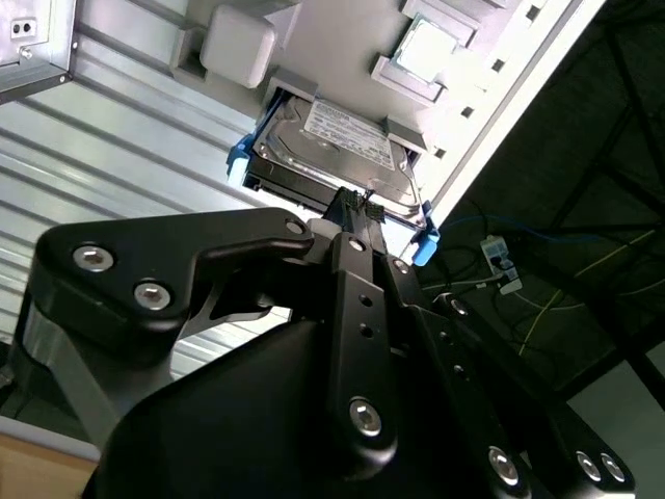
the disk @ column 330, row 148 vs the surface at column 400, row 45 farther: The surface at column 400, row 45.
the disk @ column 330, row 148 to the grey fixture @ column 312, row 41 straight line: 12 centimetres.
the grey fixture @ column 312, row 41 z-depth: 31 centimetres.
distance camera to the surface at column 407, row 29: 30 centimetres.
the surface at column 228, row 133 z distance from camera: 36 centimetres.
